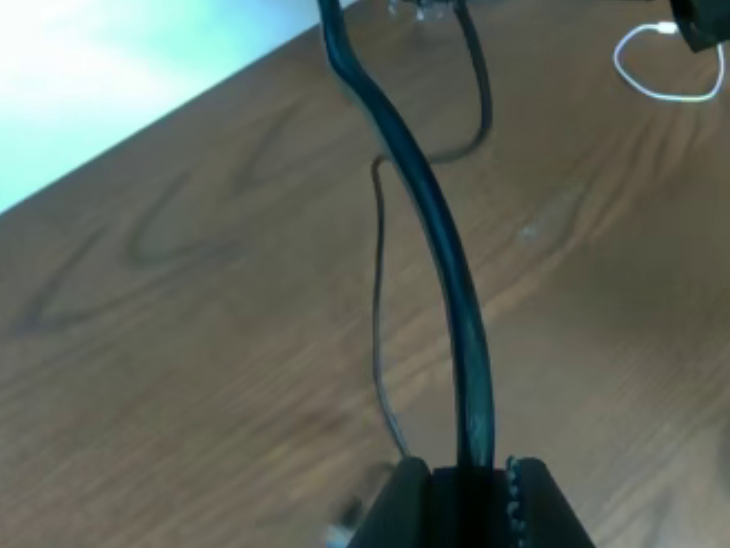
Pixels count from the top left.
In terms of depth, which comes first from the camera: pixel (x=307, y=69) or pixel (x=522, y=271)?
pixel (x=522, y=271)
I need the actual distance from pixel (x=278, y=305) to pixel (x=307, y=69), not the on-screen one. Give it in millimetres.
246 mm
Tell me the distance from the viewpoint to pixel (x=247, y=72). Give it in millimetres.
708 mm
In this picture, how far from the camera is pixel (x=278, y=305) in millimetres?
602 mm
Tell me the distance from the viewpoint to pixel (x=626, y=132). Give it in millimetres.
660 mm
